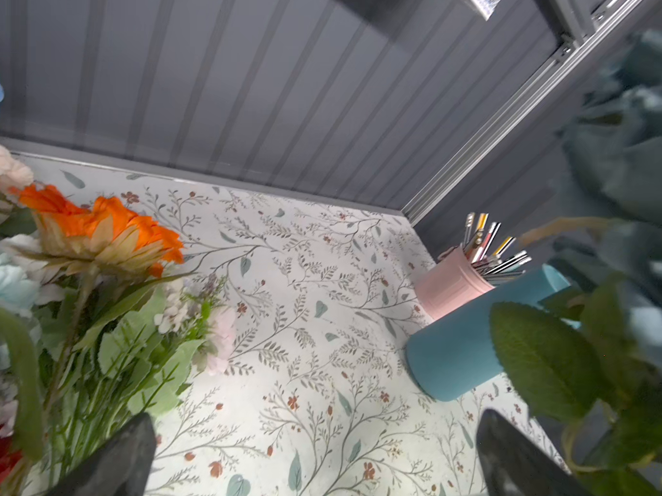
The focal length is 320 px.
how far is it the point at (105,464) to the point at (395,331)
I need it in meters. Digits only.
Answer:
0.474
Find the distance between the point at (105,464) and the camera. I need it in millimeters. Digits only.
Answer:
72
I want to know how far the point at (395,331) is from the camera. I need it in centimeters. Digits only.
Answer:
51.5
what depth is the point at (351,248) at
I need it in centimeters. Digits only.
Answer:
58.2
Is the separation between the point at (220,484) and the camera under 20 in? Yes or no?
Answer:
Yes.
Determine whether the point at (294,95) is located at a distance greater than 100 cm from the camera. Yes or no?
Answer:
No.
